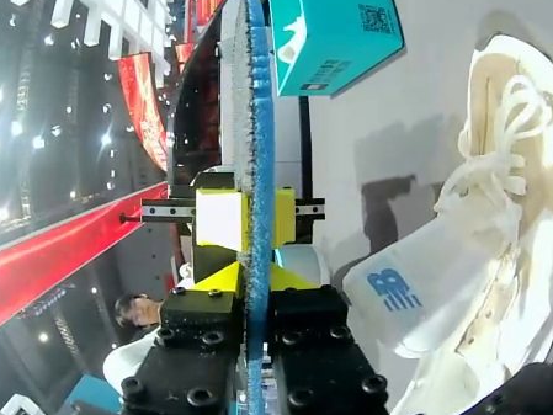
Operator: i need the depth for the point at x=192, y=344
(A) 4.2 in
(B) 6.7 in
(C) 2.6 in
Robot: C
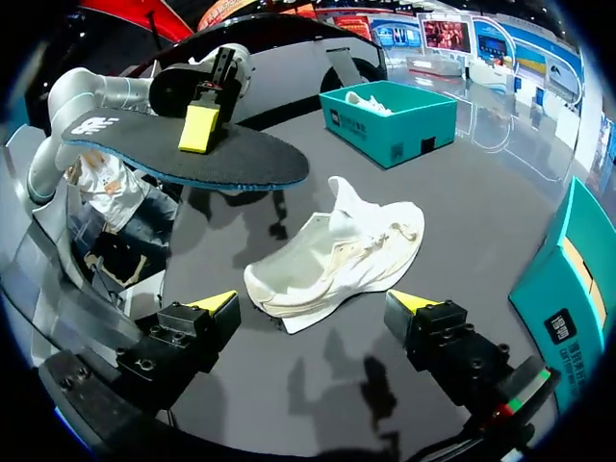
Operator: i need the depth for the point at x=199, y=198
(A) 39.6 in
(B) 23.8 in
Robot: B
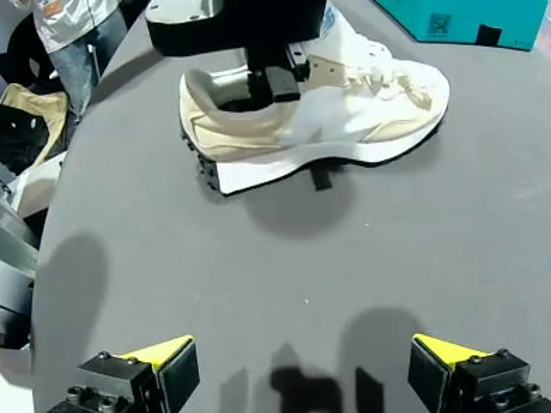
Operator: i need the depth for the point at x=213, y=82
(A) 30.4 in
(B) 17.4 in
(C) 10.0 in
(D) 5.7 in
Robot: C
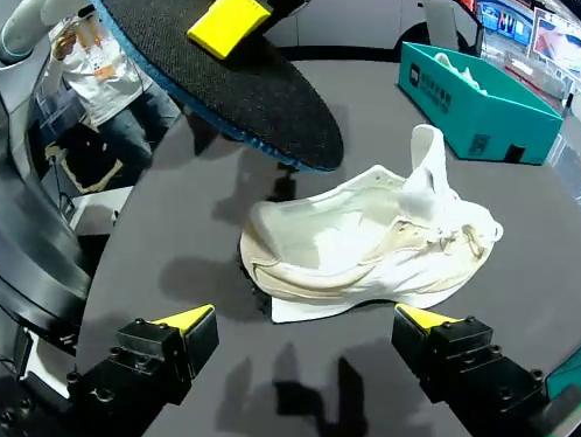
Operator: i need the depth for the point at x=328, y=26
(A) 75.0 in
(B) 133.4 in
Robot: A
